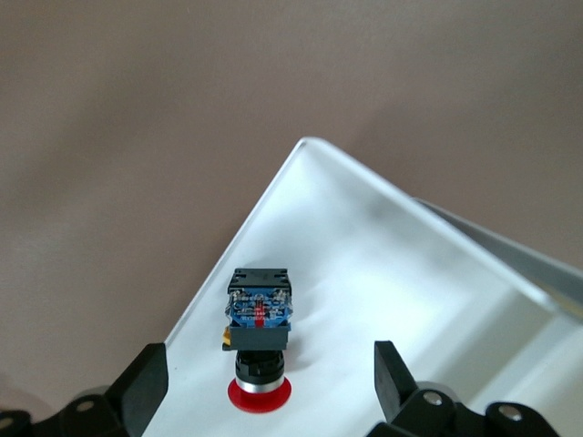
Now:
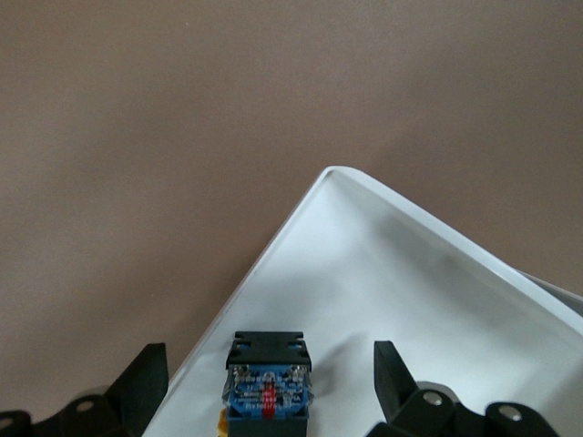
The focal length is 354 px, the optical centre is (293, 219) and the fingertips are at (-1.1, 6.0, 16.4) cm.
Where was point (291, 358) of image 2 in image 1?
[276, 283]
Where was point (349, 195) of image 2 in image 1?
[320, 162]
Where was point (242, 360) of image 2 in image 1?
[239, 284]
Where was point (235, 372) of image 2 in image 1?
[234, 295]
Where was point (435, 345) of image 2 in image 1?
[394, 280]
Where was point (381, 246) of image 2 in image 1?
[349, 201]
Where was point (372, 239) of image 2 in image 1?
[340, 197]
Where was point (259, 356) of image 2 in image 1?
[252, 282]
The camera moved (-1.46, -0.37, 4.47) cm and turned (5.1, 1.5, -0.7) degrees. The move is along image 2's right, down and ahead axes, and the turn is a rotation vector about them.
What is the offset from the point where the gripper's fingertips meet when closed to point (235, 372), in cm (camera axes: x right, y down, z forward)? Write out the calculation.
Same point in image 1: (234, 295)
Lens distortion: small
Without the rotation = (234, 295) rotated by (-5.1, -1.5, 0.7) degrees = (222, 328)
Parallax in y = 328 - 372 = -44 px
Pixels from centre = 328 - 219 = 109 px
Depth = (focal length * move down - pixels from centre * move ahead) / parallax = (354 * (-0.37) - 109 * 4.47) / (-44) = (-130.98 - 487.23) / (-44) = -618.21 / (-44) = 14.1 cm
Right of the camera = (x - centre x) * depth / focal length = (235 - 293) * 14.1 / 354 = -2.3 cm
Down from the camera = (y - centre y) * depth / focal length = (372 - 219) * 14.1 / 354 = 6.1 cm
Offset = (right, down, depth) - fingertips = (-2.3, 6.1, 14.1) - (-1.1, 6.0, 16.4) = (-1.2, 0.1, -2.3) cm
Would the fingertips close on that exact spot? yes
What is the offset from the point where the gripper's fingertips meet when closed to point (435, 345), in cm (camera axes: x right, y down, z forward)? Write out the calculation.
Same point in image 1: (394, 280)
Lens distortion: small
Without the rotation = (394, 280) rotated by (-5.1, -1.5, 0.7) degrees = (385, 314)
Parallax in x = 385 - 435 = -50 px
Pixels from centre = 385 - 293 = 92 px
Depth = (focal length * move right - pixels from centre * move ahead) / parallax = (354 * (-1.46) - 92 * 4.47) / (-50) = (-516.84 - 411.24) / (-50) = -928.08 / (-50) = 18.6 cm
Right of the camera ≈ 7.6 cm
Down from the camera ≈ 6.7 cm
Offset = (right, down, depth) - fingertips = (7.6, 6.7, 18.6) - (-1.1, 6.0, 16.4) = (8.7, 0.7, 2.2) cm
Would the fingertips close on that exact spot? no
